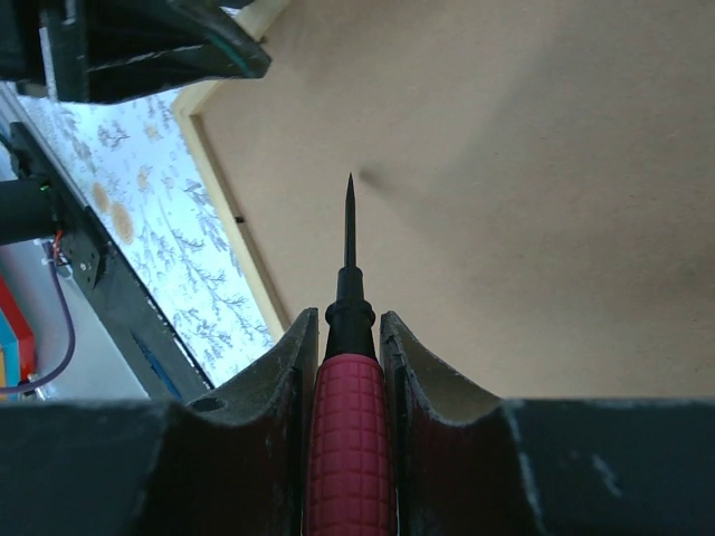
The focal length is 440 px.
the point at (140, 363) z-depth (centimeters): 45.1
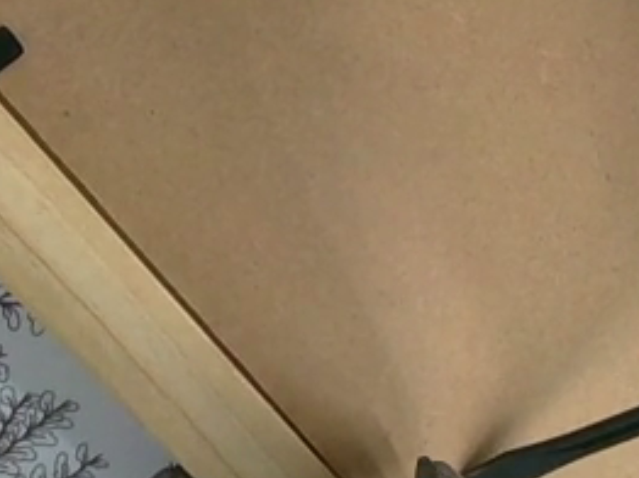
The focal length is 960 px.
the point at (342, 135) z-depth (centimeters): 14.2
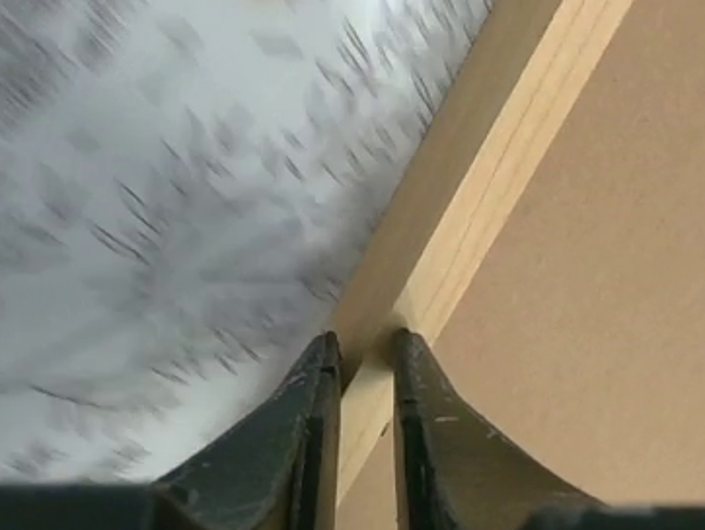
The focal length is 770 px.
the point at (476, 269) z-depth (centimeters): 15.4
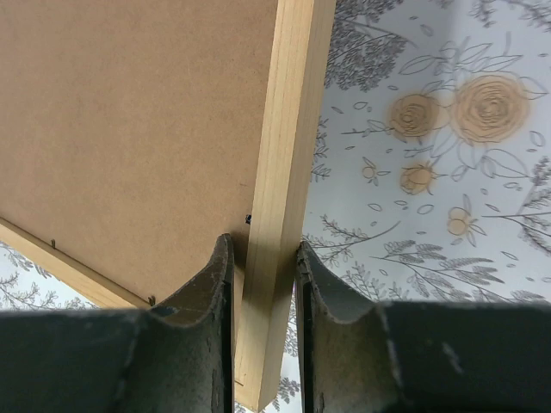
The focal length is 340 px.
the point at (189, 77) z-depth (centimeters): 16.4
